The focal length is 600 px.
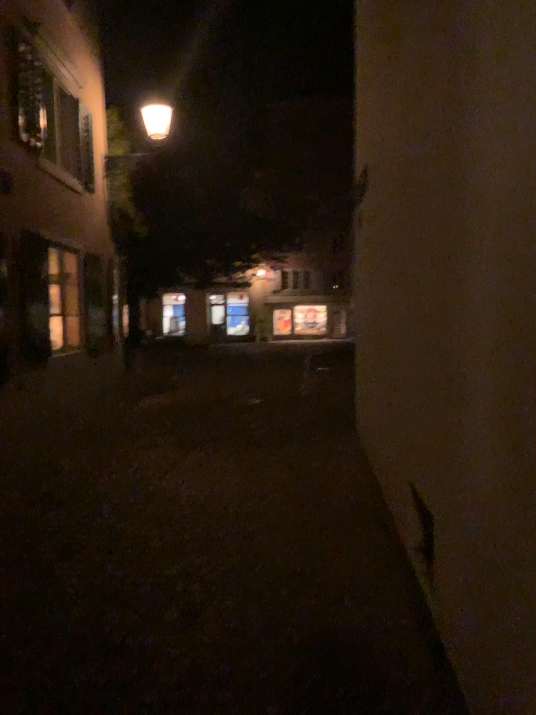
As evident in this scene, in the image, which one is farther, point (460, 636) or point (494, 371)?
point (460, 636)

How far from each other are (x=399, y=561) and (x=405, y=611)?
1.37ft

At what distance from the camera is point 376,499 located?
419 cm

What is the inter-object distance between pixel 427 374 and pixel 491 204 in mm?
934

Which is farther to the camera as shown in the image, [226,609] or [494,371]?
[226,609]

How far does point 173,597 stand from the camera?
3.15m

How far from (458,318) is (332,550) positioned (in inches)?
83.6

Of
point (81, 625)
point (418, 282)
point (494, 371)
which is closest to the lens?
point (494, 371)

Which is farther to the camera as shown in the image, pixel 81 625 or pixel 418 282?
pixel 81 625

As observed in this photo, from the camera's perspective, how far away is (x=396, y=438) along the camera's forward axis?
3.15m

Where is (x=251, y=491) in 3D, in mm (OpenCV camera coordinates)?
(-124, 1133, 4789)

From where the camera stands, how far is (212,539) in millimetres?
3883

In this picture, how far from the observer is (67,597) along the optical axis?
3203 mm

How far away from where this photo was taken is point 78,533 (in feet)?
13.2

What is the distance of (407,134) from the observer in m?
2.72

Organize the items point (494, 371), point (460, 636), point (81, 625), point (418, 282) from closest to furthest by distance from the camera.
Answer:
point (494, 371)
point (460, 636)
point (418, 282)
point (81, 625)

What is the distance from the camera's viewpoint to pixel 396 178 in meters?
3.02

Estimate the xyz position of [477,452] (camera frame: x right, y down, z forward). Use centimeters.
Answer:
(63, 31, 180)

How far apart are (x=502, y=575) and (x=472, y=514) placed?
0.24 meters

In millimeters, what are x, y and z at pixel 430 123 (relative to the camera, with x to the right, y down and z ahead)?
(622, -865, 2287)

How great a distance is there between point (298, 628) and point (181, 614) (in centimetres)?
60

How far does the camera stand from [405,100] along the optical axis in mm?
2768

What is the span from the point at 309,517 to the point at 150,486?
1.50 m
